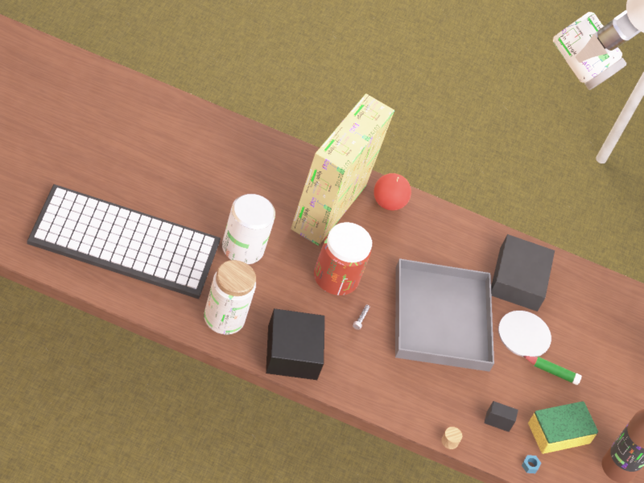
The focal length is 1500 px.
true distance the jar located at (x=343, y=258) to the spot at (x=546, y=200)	141 cm
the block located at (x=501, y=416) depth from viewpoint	245 cm
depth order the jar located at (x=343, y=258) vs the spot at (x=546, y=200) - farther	the spot at (x=546, y=200)
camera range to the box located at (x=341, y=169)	247 cm
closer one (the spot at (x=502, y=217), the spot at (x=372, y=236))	the spot at (x=372, y=236)
